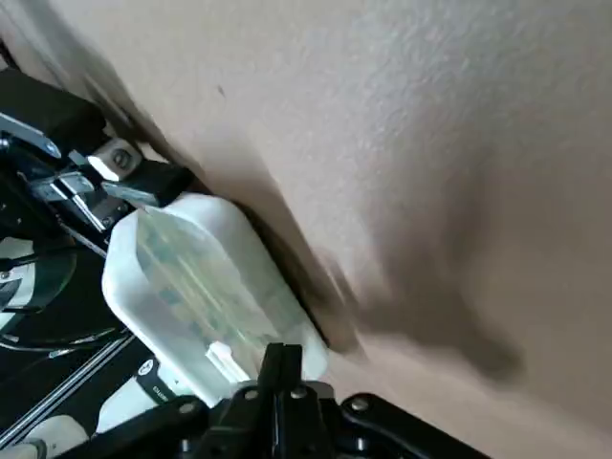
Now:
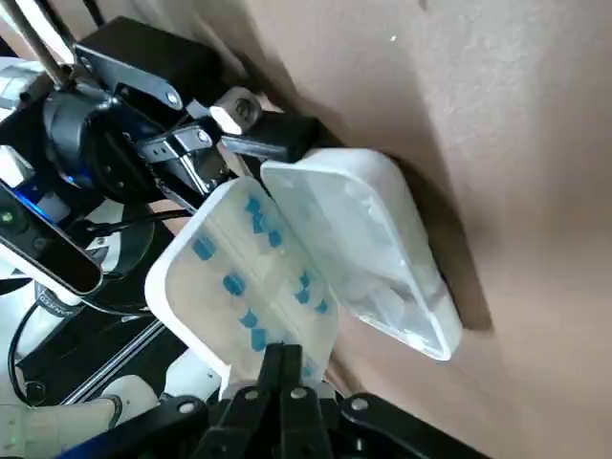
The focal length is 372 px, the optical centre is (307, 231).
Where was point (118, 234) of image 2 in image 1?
[32, 268]
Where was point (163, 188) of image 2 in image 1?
[62, 225]
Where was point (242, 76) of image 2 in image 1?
[130, 127]
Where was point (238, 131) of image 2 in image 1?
[116, 178]
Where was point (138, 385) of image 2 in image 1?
[67, 427]
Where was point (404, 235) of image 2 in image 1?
[254, 271]
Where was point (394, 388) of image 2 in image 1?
hidden
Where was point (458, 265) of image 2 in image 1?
[310, 295]
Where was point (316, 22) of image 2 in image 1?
[165, 94]
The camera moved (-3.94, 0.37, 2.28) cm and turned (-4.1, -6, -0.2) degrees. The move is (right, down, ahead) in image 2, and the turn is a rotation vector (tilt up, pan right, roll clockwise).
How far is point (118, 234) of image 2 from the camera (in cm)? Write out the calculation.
Same point in image 1: (32, 268)
Lens distortion: small
Without the rotation = (32, 268) rotated by (4.1, 6, 0.2) degrees = (89, 239)
Disparity in x = 89 - 118 = -29 px
Pixels from centre = 89 - 307 = -218 px
Depth = (focal length × move right - pixels from centre × move ahead) / disparity = (372 × (-3.94) - (-218) × 2.28) / (-29) = (-1465.68 - (-497.04)) / (-29) = -968.64 / (-29) = 33.4 cm
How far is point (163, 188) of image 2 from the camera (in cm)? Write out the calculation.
Same point in image 1: (62, 225)
Lens distortion: small
Without the rotation = (62, 225) rotated by (4.1, 6, 0.2) degrees = (114, 199)
Disparity in x = 114 - 163 = -49 px
Pixels from centre = 114 - 307 = -193 px
Depth = (focal length × move right - pixels from centre × move ahead) / disparity = (372 × (-3.94) - (-193) × 2.28) / (-49) = (-1465.68 - (-440.04)) / (-49) = -1025.64 / (-49) = 20.9 cm
